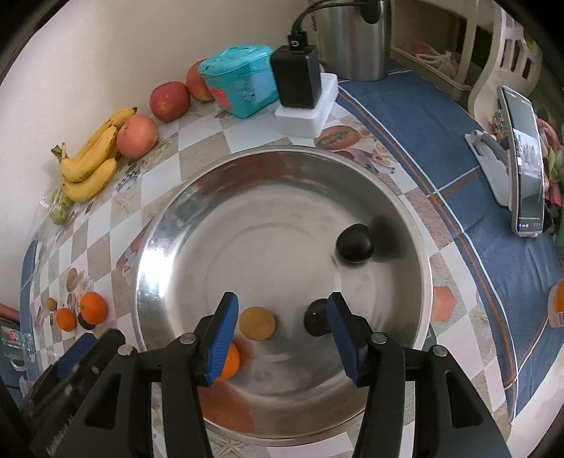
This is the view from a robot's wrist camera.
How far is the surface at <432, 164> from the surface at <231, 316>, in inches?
9.2 in
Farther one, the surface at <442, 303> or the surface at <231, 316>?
The surface at <442, 303>
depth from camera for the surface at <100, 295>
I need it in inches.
7.3 in
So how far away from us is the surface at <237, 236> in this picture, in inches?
7.4 in
